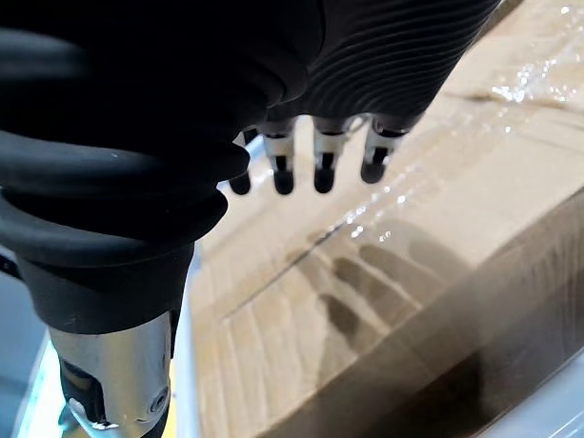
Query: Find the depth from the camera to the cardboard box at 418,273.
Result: 6.0 inches
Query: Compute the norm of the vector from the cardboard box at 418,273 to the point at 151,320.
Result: 5.2 inches
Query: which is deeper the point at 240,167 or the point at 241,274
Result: the point at 241,274
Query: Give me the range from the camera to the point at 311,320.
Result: 6.8 inches
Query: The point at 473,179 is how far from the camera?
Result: 6.9 inches
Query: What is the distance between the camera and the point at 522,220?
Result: 5.8 inches
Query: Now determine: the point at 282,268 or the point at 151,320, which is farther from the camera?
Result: the point at 282,268
